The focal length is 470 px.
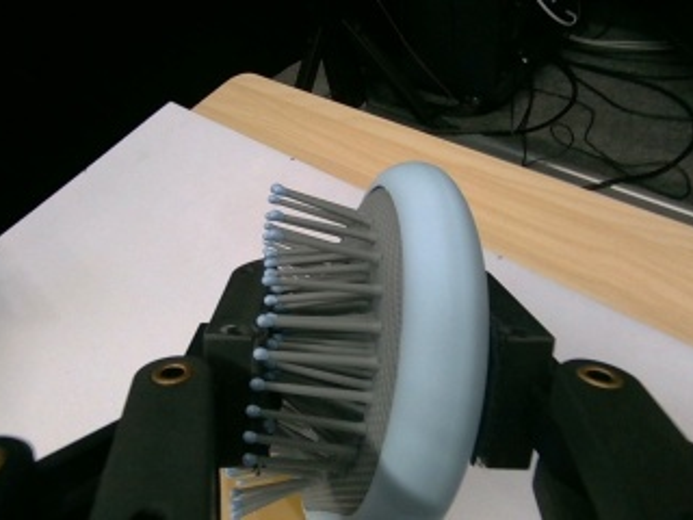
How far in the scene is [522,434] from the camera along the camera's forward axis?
0.08 m

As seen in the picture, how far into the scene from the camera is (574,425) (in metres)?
0.06

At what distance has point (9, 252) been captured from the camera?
420 mm

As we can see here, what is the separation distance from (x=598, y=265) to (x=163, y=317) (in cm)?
30.4

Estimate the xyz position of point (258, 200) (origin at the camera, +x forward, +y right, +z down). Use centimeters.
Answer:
(39.5, -7.5, -5.1)

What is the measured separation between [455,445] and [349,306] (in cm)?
2.9

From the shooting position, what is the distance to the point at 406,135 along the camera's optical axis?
435 millimetres

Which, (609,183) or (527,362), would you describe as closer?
(527,362)

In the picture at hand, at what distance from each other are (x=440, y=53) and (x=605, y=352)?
120.6 cm

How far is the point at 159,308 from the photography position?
1.139ft

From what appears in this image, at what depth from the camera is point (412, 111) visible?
141.9 cm

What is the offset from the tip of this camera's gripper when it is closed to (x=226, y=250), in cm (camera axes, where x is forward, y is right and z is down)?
(25.7, -9.6, -1.7)

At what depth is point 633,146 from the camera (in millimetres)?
1229

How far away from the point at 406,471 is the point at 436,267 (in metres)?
0.03

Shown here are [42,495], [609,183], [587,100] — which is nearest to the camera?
[42,495]

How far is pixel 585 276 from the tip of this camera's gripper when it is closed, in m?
0.26

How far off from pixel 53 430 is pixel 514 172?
388mm

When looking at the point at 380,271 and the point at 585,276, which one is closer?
the point at 380,271

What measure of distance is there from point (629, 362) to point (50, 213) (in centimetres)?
48.9

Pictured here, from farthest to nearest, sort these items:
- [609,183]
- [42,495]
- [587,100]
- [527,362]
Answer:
[587,100], [609,183], [527,362], [42,495]

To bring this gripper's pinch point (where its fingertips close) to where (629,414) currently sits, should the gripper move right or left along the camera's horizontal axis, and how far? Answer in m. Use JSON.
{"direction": "right", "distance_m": 0.036}

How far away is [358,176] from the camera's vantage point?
41.5cm

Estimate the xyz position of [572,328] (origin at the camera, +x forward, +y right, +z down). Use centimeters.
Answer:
(27.8, 12.8, 3.9)

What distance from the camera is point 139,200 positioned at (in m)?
0.43

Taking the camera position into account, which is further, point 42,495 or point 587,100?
point 587,100

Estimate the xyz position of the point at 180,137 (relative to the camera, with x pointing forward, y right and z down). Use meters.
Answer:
(0.472, -0.171, -0.126)

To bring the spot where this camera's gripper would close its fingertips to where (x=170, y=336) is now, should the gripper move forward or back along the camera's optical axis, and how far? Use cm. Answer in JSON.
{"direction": "forward", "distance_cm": 21.7}
